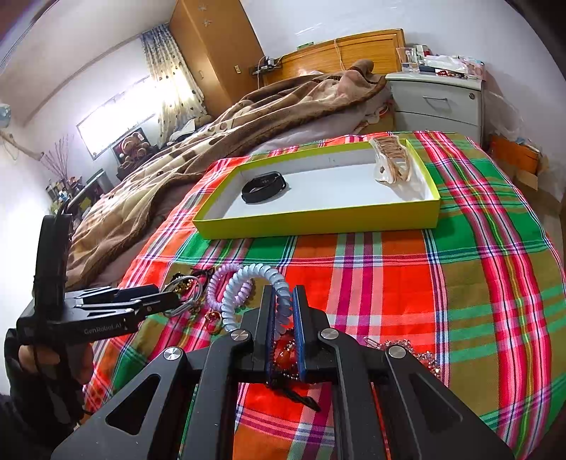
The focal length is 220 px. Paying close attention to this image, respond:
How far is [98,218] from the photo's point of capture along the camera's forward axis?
87.3 centimetres

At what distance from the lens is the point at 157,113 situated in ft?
6.306

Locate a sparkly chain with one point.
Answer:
[427,358]

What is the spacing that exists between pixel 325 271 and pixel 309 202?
10.4 centimetres

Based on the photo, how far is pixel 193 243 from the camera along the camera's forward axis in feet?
0.938

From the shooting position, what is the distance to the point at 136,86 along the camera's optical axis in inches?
65.25

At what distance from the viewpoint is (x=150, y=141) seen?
1997 mm

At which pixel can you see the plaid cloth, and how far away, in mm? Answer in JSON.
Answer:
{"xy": [407, 283], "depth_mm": 147}

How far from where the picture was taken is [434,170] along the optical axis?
0.233m

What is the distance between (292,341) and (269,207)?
7.03 inches

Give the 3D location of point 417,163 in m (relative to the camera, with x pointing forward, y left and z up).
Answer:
(0.213, -0.162, 0.089)

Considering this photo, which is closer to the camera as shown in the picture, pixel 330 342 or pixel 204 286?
pixel 330 342

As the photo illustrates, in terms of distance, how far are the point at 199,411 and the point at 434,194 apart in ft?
0.726

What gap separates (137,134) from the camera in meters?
1.822

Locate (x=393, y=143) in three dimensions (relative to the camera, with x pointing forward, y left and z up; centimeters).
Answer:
(21.6, -13.3, 11.2)

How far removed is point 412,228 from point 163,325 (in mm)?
270

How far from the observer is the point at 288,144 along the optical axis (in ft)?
1.969

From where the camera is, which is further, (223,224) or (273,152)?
(273,152)

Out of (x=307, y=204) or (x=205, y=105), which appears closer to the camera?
(x=307, y=204)
